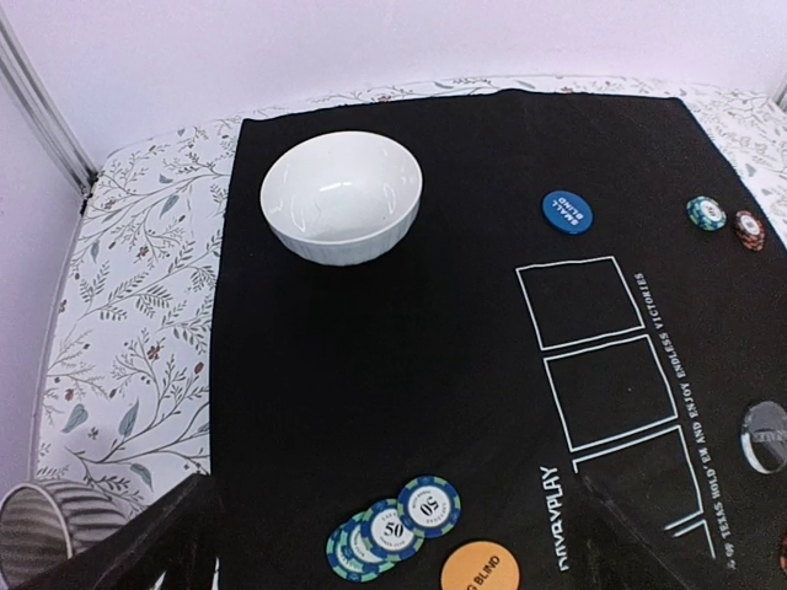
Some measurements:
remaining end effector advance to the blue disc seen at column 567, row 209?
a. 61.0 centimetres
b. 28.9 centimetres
b
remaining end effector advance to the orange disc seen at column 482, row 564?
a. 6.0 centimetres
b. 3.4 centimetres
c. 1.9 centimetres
a
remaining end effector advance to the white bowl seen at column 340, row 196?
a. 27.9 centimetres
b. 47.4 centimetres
a
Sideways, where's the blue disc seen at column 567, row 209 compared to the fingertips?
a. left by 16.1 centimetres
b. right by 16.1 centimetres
b
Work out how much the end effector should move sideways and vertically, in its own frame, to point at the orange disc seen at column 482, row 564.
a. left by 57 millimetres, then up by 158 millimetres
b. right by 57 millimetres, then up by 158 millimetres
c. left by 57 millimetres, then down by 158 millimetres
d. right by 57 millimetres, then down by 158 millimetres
d
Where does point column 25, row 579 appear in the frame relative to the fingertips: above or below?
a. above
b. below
b
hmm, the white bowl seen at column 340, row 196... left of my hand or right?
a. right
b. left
b
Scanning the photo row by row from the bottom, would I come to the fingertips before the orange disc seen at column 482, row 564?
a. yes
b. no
b
